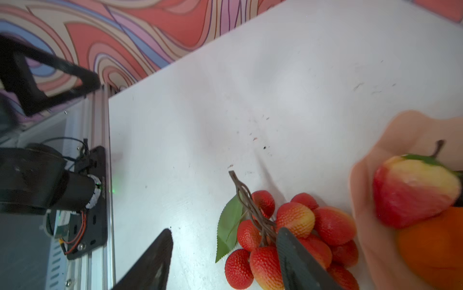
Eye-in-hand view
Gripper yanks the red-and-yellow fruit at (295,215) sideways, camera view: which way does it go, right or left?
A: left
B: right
A
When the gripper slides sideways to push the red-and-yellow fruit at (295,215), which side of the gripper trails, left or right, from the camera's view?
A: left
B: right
A
